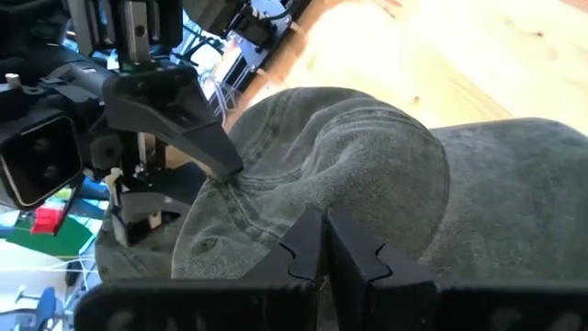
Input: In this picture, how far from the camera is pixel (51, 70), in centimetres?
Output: 21.5
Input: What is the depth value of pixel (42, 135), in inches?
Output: 6.3
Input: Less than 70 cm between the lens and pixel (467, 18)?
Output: Yes.
